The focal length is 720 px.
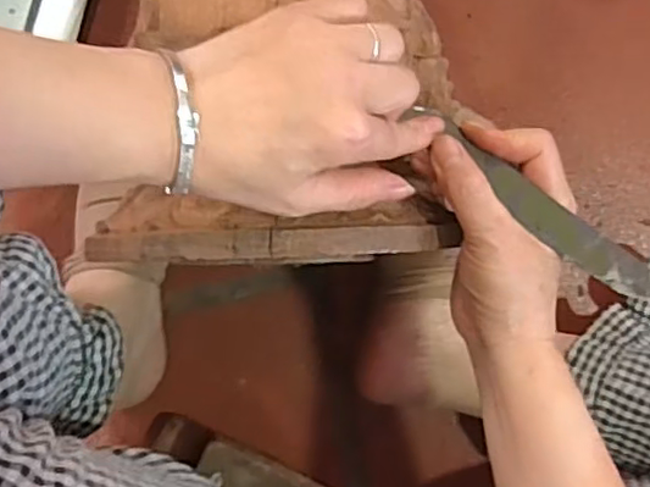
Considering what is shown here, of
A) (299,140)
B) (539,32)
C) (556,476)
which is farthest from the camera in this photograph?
(539,32)

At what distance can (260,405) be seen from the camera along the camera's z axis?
57.8 cm

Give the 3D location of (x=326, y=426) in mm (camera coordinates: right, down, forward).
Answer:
(5, 139, 575)

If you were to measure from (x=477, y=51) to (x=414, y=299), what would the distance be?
0.698 feet

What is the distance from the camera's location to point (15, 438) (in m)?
0.267

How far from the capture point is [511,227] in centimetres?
35.8

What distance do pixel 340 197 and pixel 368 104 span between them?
0.047 metres

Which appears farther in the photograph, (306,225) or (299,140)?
(306,225)

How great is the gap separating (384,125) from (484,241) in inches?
3.08

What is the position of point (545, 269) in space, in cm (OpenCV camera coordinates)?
(11.5, 1.3, 36.3)

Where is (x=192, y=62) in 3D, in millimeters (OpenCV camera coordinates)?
(-53, -75, 301)

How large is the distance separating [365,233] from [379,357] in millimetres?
184

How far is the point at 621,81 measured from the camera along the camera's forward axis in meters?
0.569

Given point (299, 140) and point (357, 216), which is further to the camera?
point (357, 216)

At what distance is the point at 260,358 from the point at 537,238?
285mm

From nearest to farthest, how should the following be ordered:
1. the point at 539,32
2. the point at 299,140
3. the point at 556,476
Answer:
the point at 299,140 < the point at 556,476 < the point at 539,32

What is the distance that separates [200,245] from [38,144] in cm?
12.5

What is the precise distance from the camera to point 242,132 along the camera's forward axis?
295 millimetres

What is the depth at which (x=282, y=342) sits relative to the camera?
1.907 ft

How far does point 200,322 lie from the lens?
583 millimetres

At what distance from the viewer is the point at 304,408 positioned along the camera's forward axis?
57.8 cm

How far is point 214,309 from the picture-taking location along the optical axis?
583 millimetres

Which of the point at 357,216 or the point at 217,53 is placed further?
the point at 357,216
